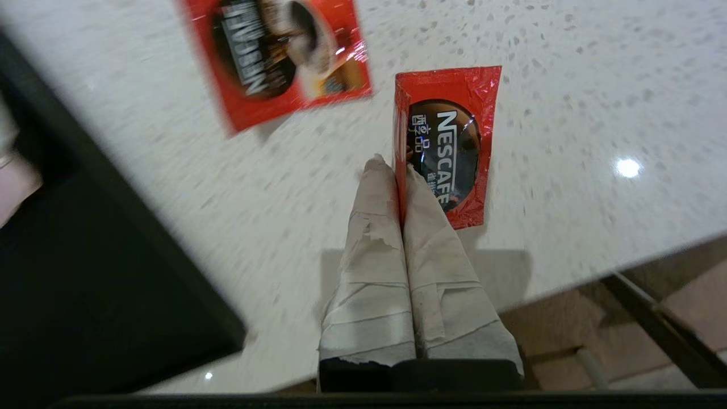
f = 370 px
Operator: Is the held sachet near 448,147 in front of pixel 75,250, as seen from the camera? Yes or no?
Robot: yes
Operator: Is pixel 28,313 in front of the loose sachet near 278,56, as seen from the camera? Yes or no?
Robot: no
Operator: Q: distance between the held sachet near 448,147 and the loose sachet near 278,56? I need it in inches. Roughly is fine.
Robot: 3 in
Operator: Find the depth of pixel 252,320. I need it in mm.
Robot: 234 mm
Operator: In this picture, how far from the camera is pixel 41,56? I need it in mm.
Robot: 174 mm
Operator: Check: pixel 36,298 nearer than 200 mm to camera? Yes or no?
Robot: no
